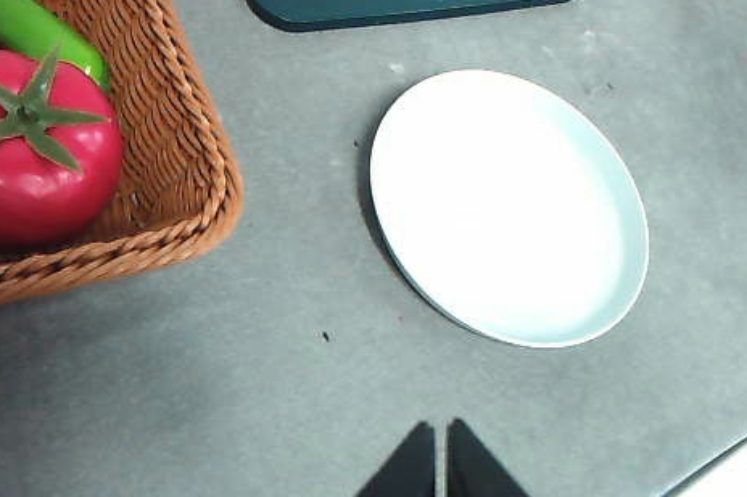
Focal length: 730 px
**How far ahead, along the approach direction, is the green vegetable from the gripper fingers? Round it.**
10 in

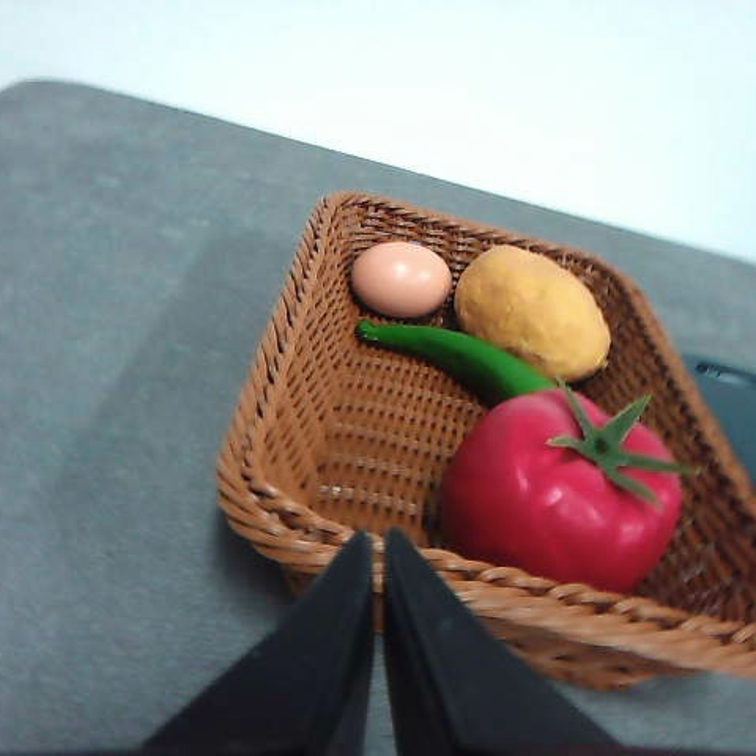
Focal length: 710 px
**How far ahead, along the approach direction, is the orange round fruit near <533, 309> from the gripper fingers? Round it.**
10 in

